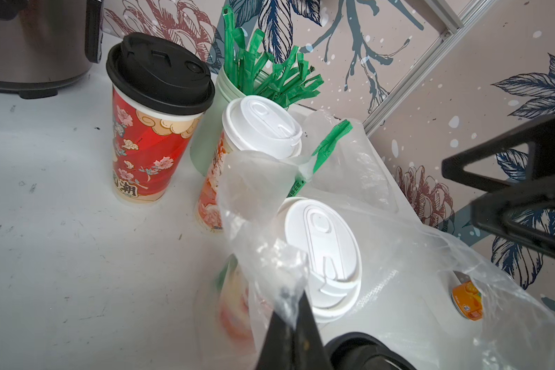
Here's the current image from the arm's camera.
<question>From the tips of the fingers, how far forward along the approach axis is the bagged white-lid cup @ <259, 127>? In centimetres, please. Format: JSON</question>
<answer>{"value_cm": 15.2}</answer>
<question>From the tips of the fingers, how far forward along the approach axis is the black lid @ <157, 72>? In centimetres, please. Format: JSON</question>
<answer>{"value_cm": 14.0}</answer>
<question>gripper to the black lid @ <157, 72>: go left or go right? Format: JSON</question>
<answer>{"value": "left"}</answer>
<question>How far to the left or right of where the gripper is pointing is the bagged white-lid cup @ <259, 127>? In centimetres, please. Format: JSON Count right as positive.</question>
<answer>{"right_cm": -2.8}</answer>
